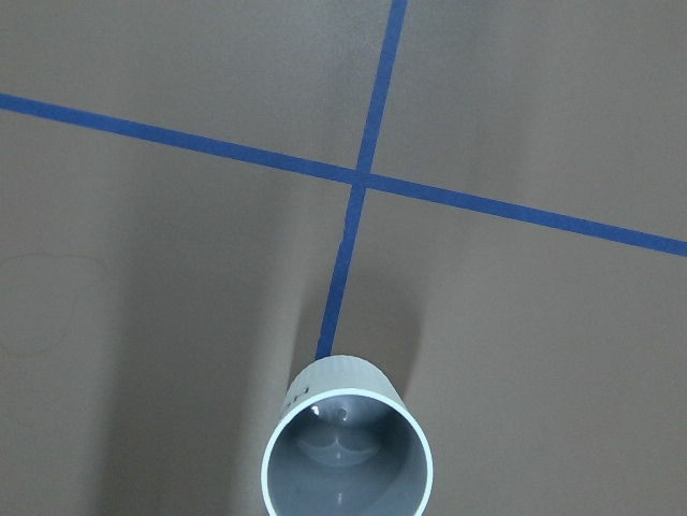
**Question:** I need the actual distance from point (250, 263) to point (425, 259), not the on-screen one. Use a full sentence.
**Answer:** Measured in 3D, the distance from point (250, 263) to point (425, 259) is 11.7 centimetres.

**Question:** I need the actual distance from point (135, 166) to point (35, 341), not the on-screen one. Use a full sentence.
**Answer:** Measured in 3D, the distance from point (135, 166) to point (35, 341) is 13.2 centimetres.

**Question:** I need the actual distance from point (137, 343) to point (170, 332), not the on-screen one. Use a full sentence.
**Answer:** Measured in 3D, the distance from point (137, 343) to point (170, 332) is 2.2 centimetres.

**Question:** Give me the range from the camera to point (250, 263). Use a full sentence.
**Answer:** Point (250, 263) has a depth from the camera of 33.0 centimetres.

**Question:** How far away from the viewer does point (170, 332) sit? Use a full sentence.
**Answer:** The distance from the camera to point (170, 332) is 32.8 centimetres.

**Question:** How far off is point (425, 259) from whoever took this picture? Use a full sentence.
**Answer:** From the lens, point (425, 259) is about 33.4 centimetres away.

